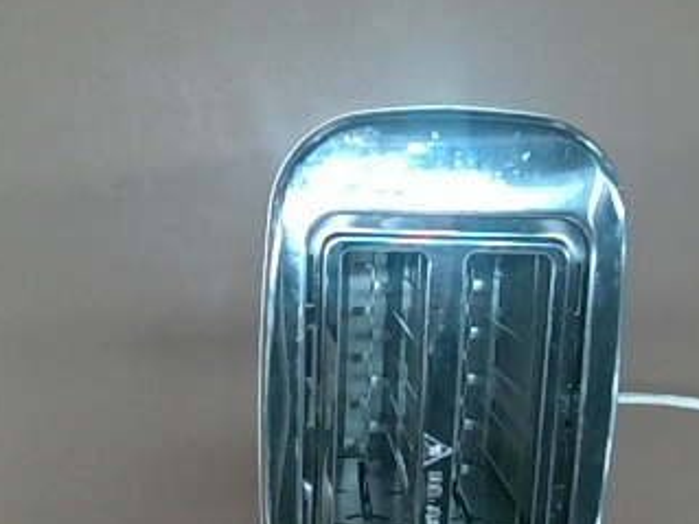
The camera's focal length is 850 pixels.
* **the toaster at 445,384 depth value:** 36.4 centimetres
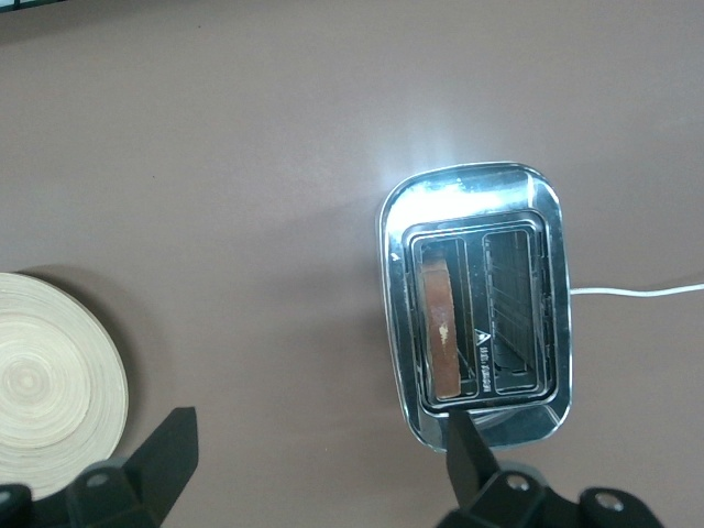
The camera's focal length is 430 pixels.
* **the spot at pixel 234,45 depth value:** 51.4 centimetres
